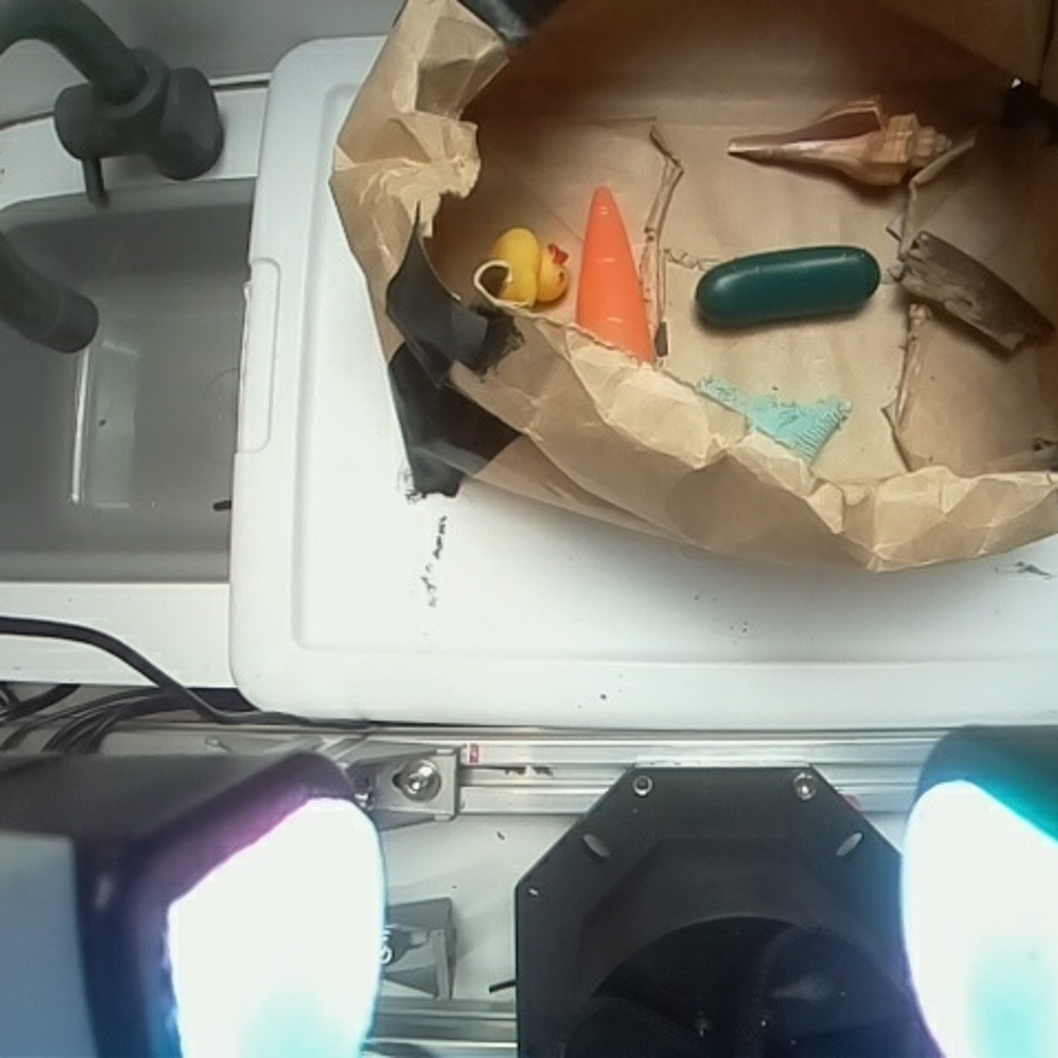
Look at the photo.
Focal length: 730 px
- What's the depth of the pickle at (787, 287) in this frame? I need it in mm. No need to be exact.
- Depth: 282 mm.
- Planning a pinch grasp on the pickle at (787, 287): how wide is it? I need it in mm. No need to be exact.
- 29 mm
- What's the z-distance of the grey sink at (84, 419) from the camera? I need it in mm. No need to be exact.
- About 311 mm from the camera.
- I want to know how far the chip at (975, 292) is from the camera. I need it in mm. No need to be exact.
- The camera is 280 mm from the chip at (975, 292).
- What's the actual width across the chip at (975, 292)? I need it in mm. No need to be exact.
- The chip at (975, 292): about 22 mm.
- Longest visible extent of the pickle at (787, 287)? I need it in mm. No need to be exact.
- It comes to about 73 mm.
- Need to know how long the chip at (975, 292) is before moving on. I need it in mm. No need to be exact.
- Estimated 67 mm.
